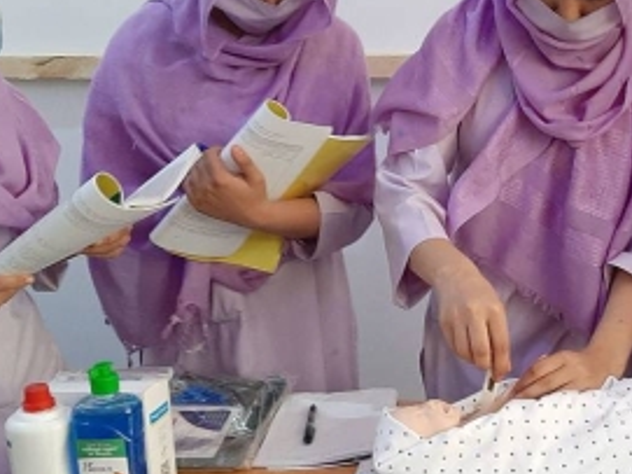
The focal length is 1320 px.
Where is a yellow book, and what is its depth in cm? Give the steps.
Position in the image: (283, 176)
Opposite edges: (187, 258), (327, 127)
Apparent size = √((327 − 187)² + (258 − 127)²) = 192 px
Real size ≈ 27.8 cm
Depth = focal length × real size ÷ apparent size = 1320 × 27.8 ÷ 192 = 191.1 cm
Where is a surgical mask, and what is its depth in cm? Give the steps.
Position in the image: (565, 26)
Opposite edges: (516, 8), (616, 29)
Apparent size = √((616 − 516)² + (29 − 8)²) = 102 px
Real size ≈ 13.9 cm
Depth = focal length × real size ÷ apparent size = 1320 × 13.9 ÷ 102 = 179.9 cm
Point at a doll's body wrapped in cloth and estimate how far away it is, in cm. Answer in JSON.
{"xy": [556, 440], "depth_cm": 151.1}
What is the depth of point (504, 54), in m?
1.845
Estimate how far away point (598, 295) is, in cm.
181.9
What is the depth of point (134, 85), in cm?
204.5
